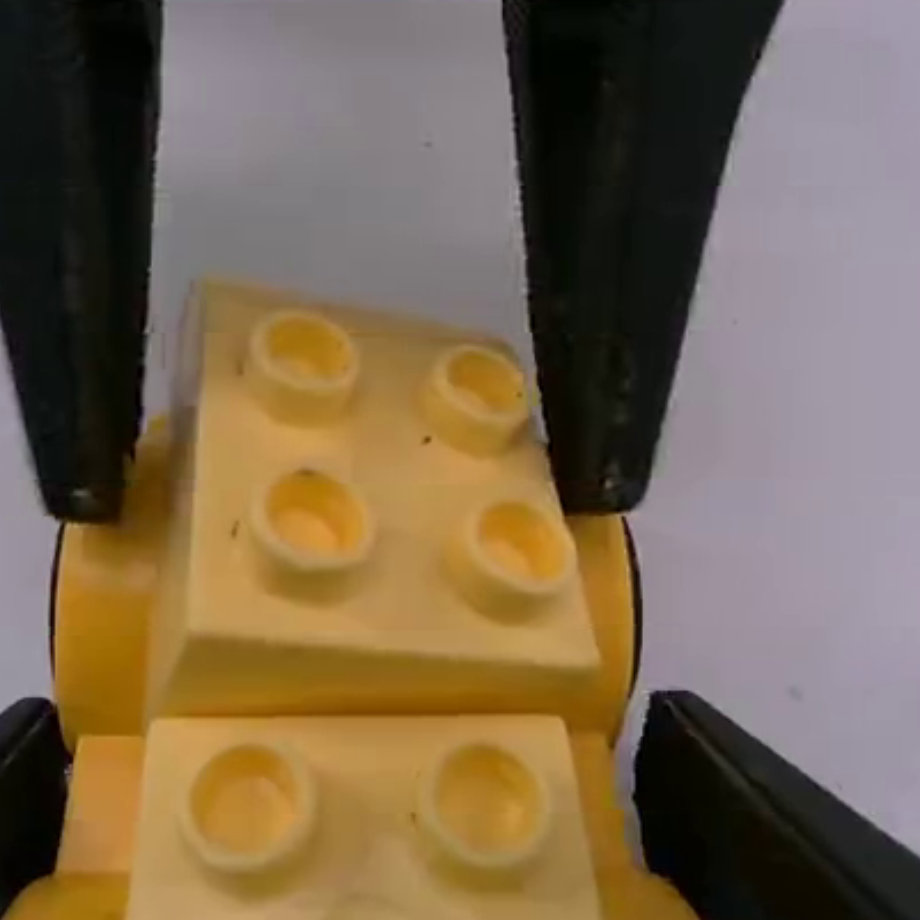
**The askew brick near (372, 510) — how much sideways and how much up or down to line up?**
Right by 0.1 cm and up by 3.6 cm

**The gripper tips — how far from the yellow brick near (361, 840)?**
Approximately 3.3 cm

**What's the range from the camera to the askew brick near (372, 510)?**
Approximately 6.9 cm

